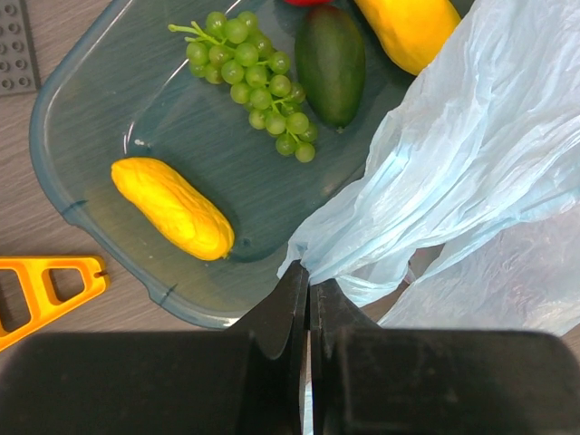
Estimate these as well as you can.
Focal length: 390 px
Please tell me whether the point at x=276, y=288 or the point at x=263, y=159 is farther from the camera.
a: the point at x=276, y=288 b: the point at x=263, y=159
b
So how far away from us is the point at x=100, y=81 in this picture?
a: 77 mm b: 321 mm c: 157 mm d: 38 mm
b
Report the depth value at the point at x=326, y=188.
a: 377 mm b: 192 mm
a
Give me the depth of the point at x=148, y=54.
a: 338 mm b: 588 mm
a
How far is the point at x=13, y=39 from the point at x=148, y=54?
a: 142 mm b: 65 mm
a
